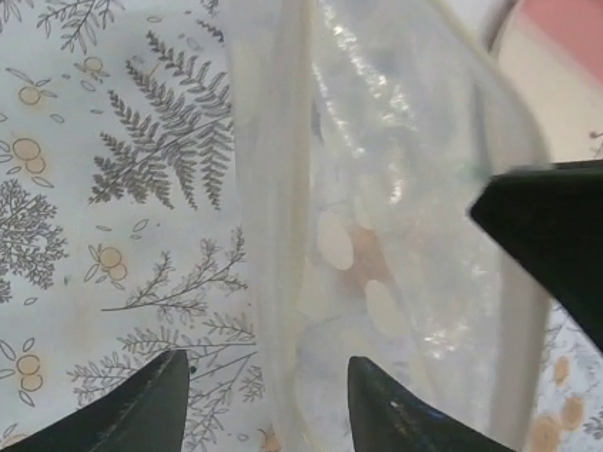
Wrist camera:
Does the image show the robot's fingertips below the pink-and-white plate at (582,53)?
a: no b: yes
b
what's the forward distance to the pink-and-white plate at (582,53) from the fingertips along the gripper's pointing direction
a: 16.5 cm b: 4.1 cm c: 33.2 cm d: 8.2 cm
c
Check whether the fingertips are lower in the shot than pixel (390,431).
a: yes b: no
b
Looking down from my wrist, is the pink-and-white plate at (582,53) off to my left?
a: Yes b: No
b
